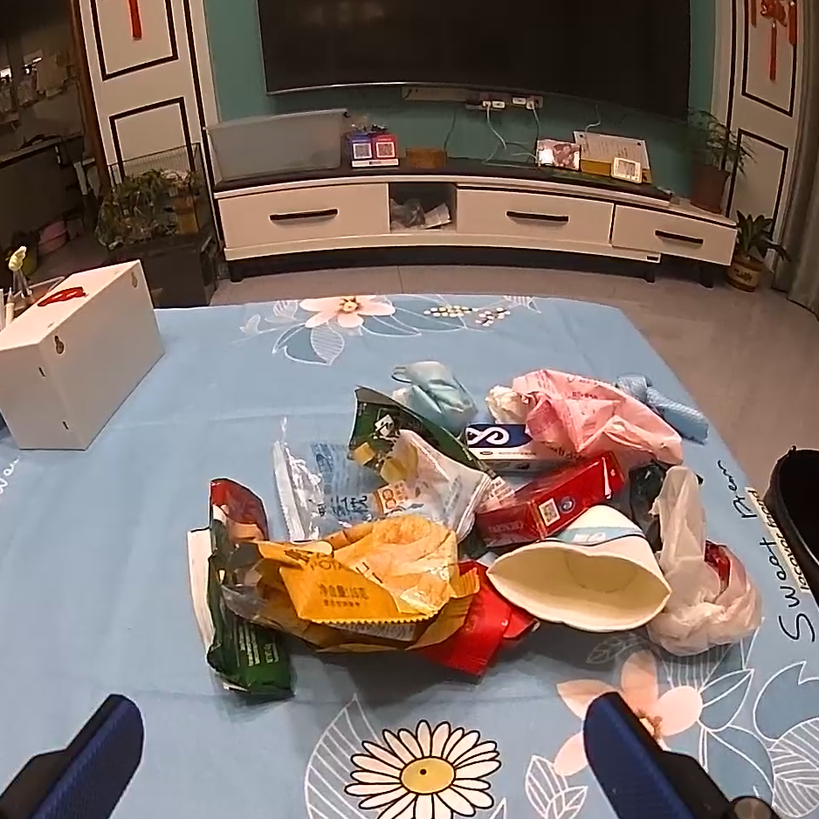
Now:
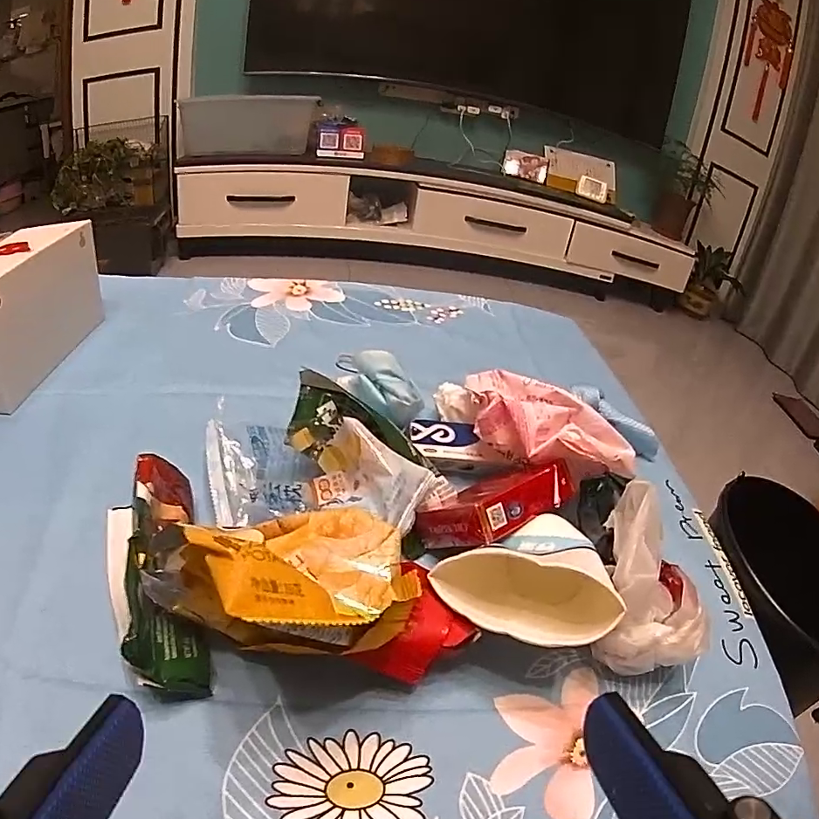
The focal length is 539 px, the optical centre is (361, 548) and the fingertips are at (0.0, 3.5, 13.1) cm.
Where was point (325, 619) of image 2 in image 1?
[387, 617]
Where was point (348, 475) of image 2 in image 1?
[409, 483]
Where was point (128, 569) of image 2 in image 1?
[210, 586]
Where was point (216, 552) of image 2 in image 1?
[287, 564]
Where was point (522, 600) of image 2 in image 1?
[581, 589]
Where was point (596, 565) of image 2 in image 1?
[644, 551]
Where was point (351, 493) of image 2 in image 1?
[413, 501]
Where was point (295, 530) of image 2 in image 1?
[361, 539]
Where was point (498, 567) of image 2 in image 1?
[556, 560]
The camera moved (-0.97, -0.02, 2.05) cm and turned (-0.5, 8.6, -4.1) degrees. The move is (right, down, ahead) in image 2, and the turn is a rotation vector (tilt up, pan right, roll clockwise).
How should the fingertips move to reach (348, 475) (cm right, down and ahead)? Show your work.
In image 1: (409, 483)
Lens distortion: small
Corrected for the turn = (409, 483) rotated by (0.5, -8.6, 4.1) degrees = (333, 479)
Parallax in x = 333 - 348 = -15 px
Pixels from centre = 333 - 361 = -28 px
Depth = (focal length × move right - pixels from centre × move ahead) / parallax = (539 × (-0.97) - (-28) × 2.05) / (-15) = (-522.83 - (-57.4)) / (-15) = -465.43 / (-15) = 31.0 cm
Right of the camera = (x - centre x) × depth / focal length = (348 - 361) × 31.0 / 539 = -0.7 cm
Down from the camera = (y - centre y) × depth / focal length = (475 - 548) × 31.0 / 539 = -4.2 cm
Offset = (right, down, depth) - fingertips = (-0.7, -4.2, 31.0) - (0.0, 3.5, 13.1) = (-0.7, -7.7, 17.9) cm
Between the fingers? no
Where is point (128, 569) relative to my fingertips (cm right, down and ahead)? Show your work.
In image 1: (210, 586)
Lens distortion: too large to triangulate
Depth ≈ 25.5 cm
Right of the camera ≈ -11.8 cm
Down from the camera ≈ 1.1 cm
Offset = (right, down, depth) - fingertips = (-11.8, 1.1, 25.5) - (0.0, 3.5, 13.1) = (-11.8, -2.4, 12.4) cm
Between the fingers? no
